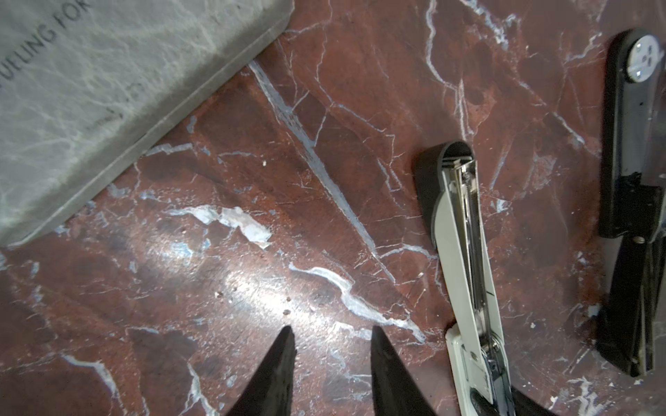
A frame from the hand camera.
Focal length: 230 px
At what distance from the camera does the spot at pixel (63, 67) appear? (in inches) 3 in from the camera.
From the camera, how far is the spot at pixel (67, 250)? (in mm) 120 mm or so.
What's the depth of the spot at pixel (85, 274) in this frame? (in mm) 124 mm.
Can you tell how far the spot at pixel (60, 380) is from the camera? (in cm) That's 13 cm.
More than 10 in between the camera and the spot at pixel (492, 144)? No
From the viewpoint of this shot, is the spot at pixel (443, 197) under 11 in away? Yes
